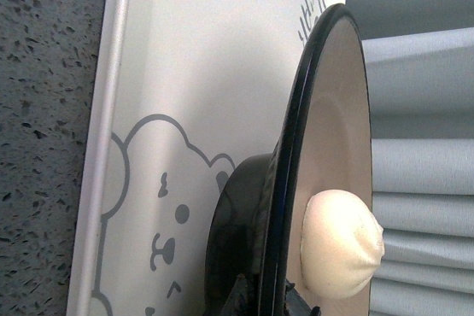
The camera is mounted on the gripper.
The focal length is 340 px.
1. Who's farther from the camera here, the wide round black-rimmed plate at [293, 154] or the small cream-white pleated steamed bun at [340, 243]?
small cream-white pleated steamed bun
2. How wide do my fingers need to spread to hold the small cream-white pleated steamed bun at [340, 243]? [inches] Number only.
1.6
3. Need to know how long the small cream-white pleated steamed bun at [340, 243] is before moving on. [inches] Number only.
2.2
